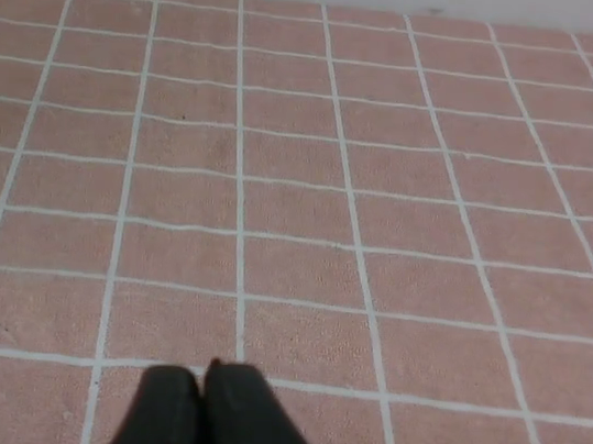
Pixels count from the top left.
Operator: Kindly provide the distance between the spot at (54, 347) and the spot at (395, 232).
a. 0.077 m
b. 0.037 m
c. 0.159 m
d. 0.327 m
Robot: c
Operator: how about the spot at (251, 139), is it farther than 0.2 m from the camera
a. No
b. Yes
Robot: b
Operator: How far off is the spot at (90, 264) from whoever took this picture?
a. 0.084 m
b. 0.178 m
c. 0.379 m
d. 0.039 m
Robot: c
Operator: What is the distance between the camera and the spot at (395, 232)?
a. 0.864 m
b. 0.431 m
Robot: b
Operator: Could you estimate how far the spot at (519, 403) is from the camera?
a. 0.093 m
b. 0.184 m
c. 0.047 m
d. 0.365 m
Robot: d
Operator: How far away does the spot at (568, 309) sit from the point where this was shot?
a. 0.221 m
b. 0.413 m
c. 0.771 m
Robot: b
Operator: How far would I have to move to get from the spot at (90, 264) to the spot at (519, 403) in a straight line?
a. 0.061 m
b. 0.163 m
c. 0.266 m
d. 0.100 m
Robot: b
